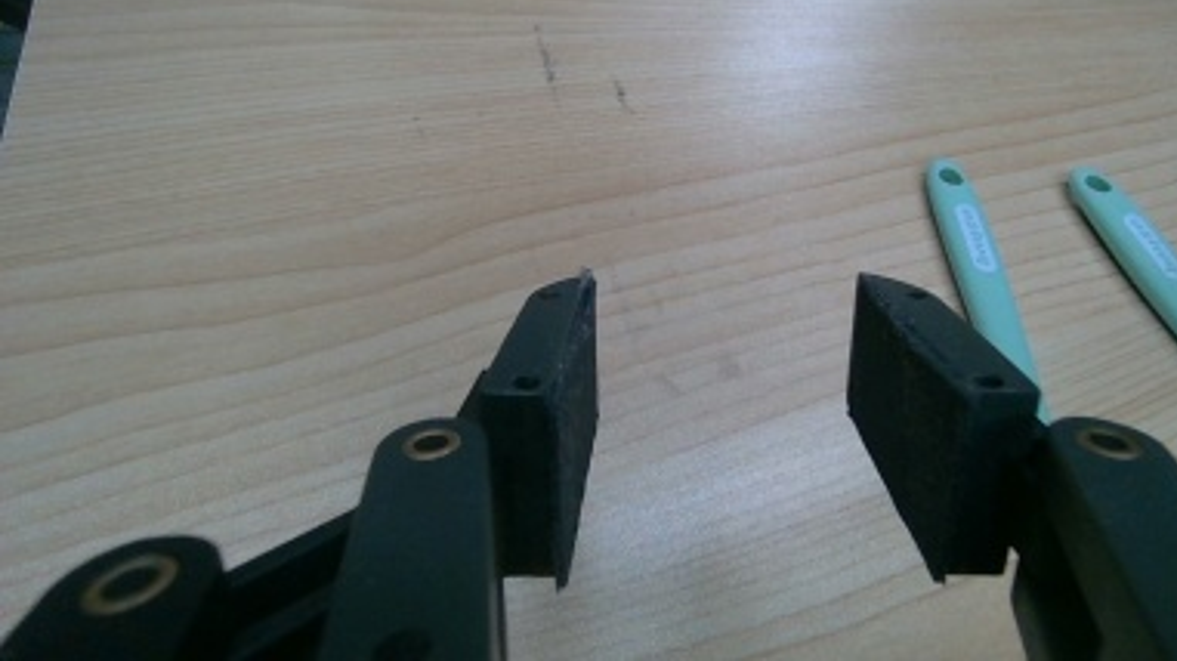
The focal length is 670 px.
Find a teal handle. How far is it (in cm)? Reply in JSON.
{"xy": [974, 261], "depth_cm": 18.5}
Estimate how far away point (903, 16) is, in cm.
25.8
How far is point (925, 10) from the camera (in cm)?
26.3
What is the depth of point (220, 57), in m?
0.20
